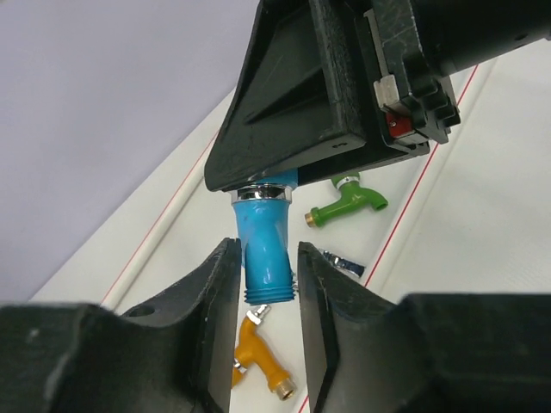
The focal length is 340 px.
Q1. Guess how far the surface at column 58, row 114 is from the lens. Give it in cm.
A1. Somewhere near 56.8 cm.

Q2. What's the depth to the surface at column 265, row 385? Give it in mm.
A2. About 393 mm.

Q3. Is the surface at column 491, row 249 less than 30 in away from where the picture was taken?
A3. Yep.

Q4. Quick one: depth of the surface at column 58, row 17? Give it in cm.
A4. That's 50.3 cm.

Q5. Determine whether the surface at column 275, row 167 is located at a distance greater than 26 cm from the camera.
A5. Nope.

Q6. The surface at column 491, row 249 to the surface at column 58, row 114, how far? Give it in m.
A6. Straight line: 0.667 m.

